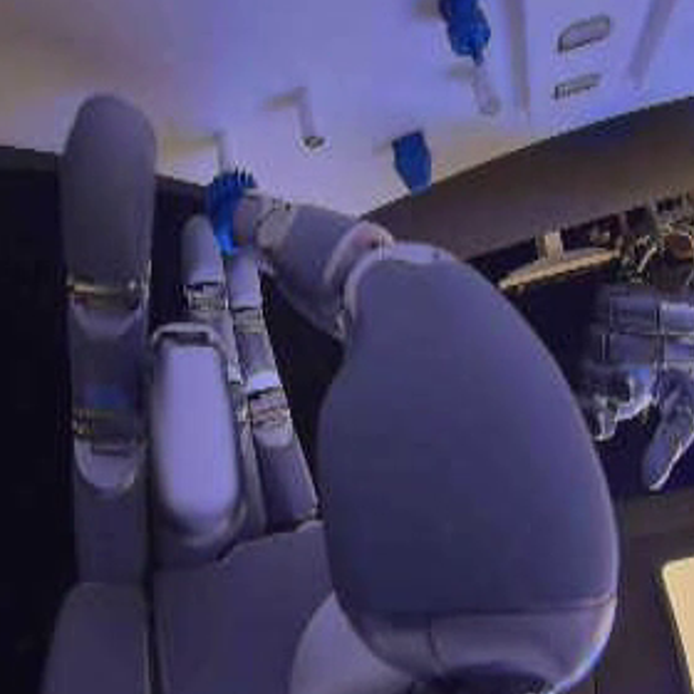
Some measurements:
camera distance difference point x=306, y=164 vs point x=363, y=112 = 3.3 cm
